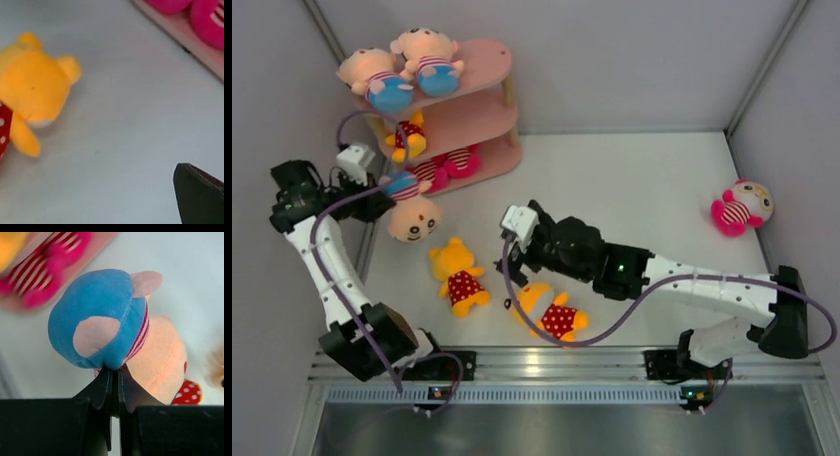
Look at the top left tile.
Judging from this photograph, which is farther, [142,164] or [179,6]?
[179,6]

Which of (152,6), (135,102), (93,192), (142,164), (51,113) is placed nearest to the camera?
(51,113)

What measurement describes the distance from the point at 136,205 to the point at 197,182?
331mm

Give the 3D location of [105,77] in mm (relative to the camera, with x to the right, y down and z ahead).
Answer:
(-11, -51, 522)

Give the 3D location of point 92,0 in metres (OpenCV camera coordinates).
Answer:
(-0.033, -0.183, 0.585)

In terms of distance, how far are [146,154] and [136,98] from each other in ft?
0.29

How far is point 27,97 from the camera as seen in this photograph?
15.42 inches

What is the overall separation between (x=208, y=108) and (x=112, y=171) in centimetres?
19.0

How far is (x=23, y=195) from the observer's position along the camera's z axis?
1.338 feet

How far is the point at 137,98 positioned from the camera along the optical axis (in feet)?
1.71

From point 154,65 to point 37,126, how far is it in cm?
23.1

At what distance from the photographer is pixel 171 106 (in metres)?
0.53

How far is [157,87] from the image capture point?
1.771 ft

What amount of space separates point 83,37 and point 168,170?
0.23 m

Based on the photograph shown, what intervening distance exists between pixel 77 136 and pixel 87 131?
17mm

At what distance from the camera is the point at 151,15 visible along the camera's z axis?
22.99 inches

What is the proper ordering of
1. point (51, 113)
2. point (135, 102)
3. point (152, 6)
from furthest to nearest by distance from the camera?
1. point (152, 6)
2. point (135, 102)
3. point (51, 113)

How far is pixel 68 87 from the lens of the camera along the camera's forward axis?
1.403ft

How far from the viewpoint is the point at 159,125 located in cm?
51.0

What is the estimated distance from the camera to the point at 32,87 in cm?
39.4

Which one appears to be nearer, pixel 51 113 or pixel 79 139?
pixel 51 113

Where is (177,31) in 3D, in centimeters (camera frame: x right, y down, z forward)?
(10.2, -12.7, 57.2)

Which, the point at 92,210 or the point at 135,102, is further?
the point at 135,102
